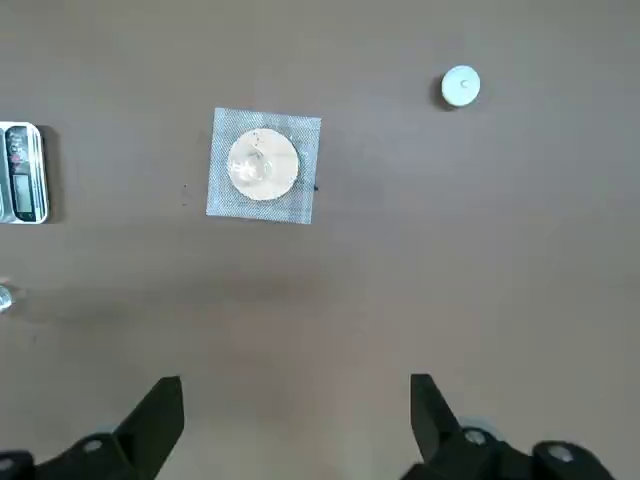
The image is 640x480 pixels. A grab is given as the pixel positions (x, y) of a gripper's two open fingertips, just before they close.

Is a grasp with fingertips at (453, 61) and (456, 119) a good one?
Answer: Yes

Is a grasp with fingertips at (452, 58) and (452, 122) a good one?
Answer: Yes

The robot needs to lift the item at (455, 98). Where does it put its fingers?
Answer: [[440, 68], [467, 111]]

